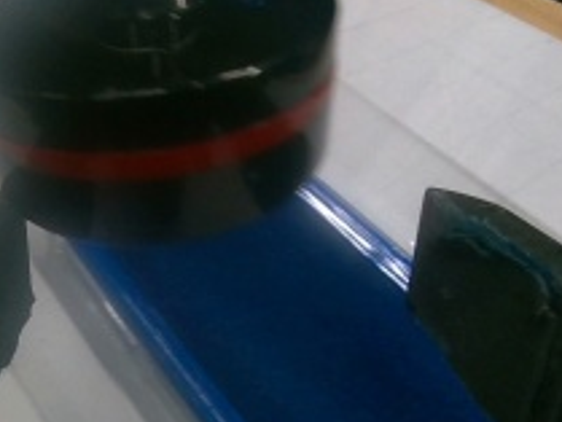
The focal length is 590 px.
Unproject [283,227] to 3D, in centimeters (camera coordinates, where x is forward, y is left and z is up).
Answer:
(18.7, 0.0, -0.5)

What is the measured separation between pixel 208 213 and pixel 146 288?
92mm

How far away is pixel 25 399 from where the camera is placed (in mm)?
143

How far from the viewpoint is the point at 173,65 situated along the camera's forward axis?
0.070m

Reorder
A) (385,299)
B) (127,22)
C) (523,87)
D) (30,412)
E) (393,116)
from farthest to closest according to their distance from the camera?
(523,87)
(393,116)
(385,299)
(30,412)
(127,22)

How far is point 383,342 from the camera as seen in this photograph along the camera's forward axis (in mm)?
165

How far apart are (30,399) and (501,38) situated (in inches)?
12.06

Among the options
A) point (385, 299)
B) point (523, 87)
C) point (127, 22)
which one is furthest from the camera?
point (523, 87)

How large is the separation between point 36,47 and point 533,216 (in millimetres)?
211

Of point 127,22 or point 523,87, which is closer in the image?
point 127,22

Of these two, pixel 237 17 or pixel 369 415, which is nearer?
pixel 237 17

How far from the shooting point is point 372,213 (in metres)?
0.223

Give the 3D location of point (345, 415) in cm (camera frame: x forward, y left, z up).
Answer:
(14.7, -1.5, -5.0)

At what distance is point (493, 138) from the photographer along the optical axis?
0.896ft

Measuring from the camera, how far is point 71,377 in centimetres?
15.1

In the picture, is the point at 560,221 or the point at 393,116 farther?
the point at 393,116

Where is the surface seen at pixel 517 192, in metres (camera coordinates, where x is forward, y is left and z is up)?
(0.250, -0.091, 0.007)

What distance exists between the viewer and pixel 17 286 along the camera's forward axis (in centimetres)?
8.3

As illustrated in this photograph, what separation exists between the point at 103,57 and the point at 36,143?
1.4 cm

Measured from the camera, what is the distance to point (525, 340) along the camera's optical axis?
0.261ft

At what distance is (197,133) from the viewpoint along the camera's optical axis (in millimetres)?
69

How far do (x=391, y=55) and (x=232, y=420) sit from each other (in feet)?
0.733

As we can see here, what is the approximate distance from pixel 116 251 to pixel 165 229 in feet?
0.327
